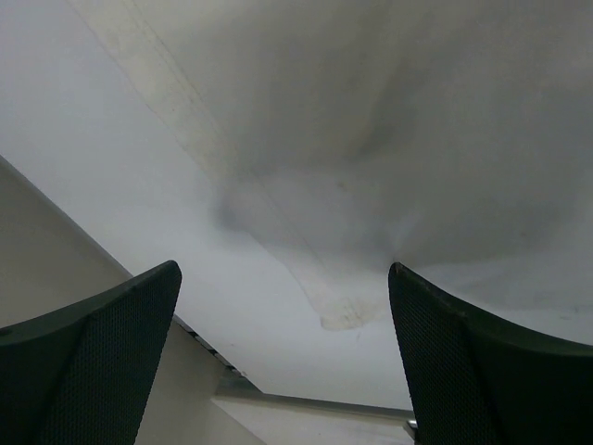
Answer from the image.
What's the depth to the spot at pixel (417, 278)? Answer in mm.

123 mm.

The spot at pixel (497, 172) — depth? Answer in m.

0.109 m.

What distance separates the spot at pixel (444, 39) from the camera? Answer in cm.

8.9 cm.

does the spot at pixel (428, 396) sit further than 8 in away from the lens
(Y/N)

N.

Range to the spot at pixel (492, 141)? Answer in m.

0.103 m.

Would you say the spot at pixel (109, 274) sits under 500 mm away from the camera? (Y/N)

Y.

